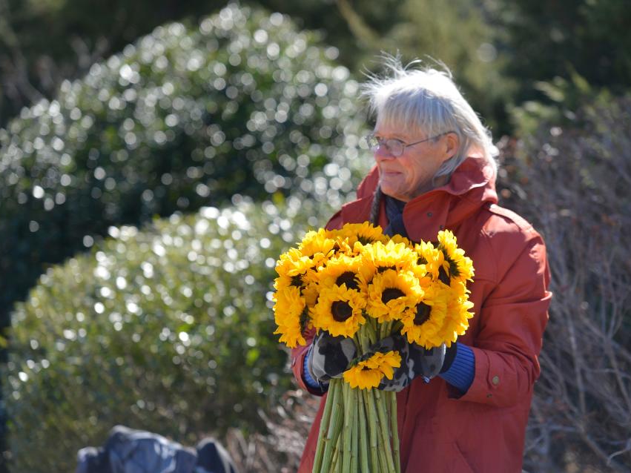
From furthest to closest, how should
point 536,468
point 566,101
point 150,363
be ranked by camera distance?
1. point 566,101
2. point 150,363
3. point 536,468

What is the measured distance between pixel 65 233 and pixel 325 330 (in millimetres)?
7868

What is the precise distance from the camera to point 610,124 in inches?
311

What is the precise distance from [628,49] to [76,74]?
1090cm

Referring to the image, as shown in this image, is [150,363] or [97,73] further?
[97,73]

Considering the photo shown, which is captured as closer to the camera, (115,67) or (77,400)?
(77,400)

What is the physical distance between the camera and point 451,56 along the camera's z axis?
53.0ft

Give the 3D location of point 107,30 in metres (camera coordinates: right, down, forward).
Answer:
(-2.46, -2.44, 20.95)

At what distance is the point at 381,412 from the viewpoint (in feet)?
13.7

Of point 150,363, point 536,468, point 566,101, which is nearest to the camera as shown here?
point 536,468

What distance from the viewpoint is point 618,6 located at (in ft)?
31.1

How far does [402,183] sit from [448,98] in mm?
258

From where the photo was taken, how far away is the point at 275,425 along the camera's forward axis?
7.79 metres

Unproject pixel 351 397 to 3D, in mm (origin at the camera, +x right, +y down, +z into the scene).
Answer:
(84, 382, 4199)

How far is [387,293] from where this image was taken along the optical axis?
13.0ft

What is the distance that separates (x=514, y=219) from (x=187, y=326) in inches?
153

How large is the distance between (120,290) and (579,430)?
3.06 meters

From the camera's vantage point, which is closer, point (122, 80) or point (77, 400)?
point (77, 400)

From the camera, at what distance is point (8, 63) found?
68.2 ft

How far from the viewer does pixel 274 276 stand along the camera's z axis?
8.49 m

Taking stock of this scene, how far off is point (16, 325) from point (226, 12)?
557cm

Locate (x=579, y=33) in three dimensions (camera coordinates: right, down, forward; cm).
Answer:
(163, -125, 1096)

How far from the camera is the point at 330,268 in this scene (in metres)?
4.05
